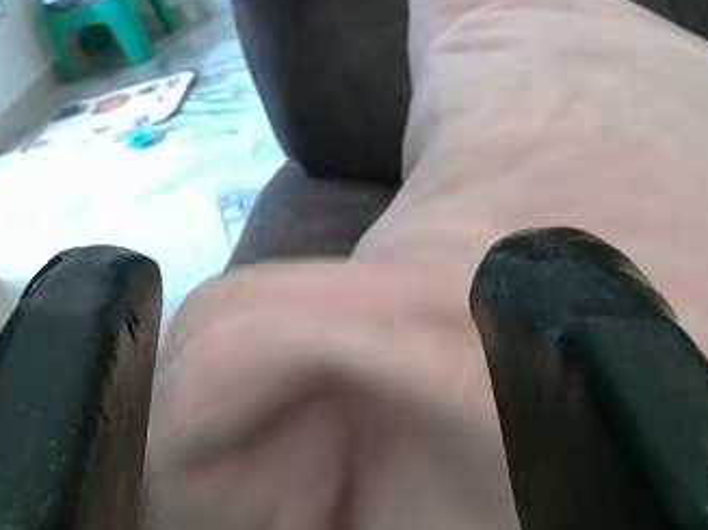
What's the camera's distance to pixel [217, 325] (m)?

About 0.168 m from the camera.

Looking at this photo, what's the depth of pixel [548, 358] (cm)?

8.3 cm from the camera.

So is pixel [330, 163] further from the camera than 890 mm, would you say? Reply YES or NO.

NO

